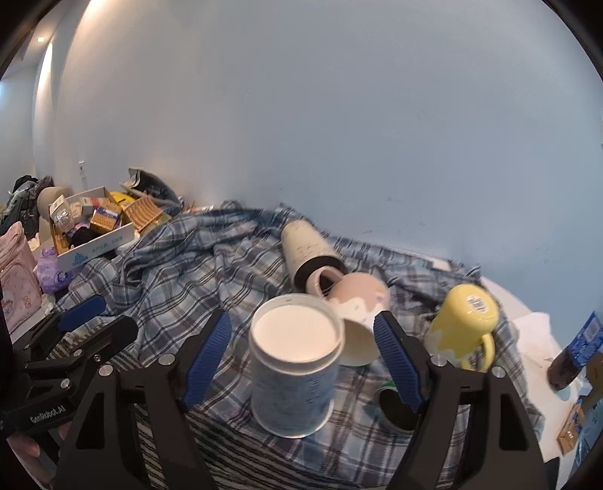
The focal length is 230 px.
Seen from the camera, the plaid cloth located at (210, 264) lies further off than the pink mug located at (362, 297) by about 17.7 cm.
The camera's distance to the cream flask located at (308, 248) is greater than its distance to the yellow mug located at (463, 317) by 11.7 cm.
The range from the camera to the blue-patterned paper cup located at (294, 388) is 12.9 cm.
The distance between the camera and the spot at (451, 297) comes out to 24.4 cm.
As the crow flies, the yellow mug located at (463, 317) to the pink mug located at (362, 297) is 13.1 cm.
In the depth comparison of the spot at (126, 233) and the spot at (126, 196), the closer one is the spot at (126, 233).
